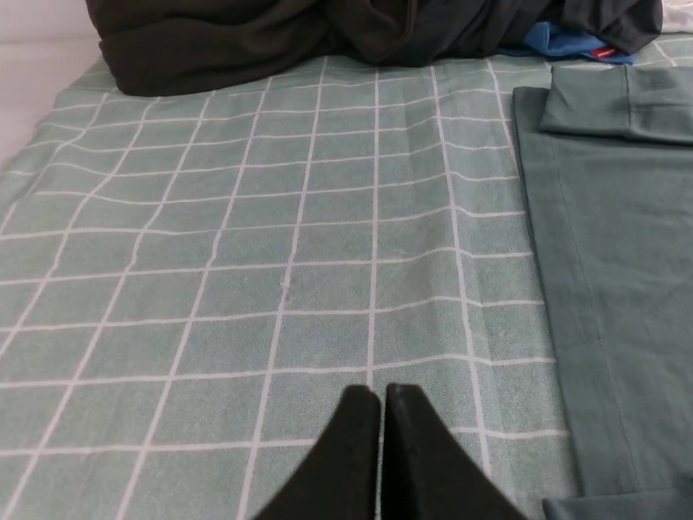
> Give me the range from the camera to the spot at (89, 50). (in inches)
29.9 in from the camera.
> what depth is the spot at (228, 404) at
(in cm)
I'd estimate 29.6 cm.
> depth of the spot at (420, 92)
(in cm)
Roughly 52.9 cm from the viewpoint.
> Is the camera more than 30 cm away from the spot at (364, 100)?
Yes.
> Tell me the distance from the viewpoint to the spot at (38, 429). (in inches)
About 11.8 in from the camera.
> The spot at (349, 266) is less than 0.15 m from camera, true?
No.
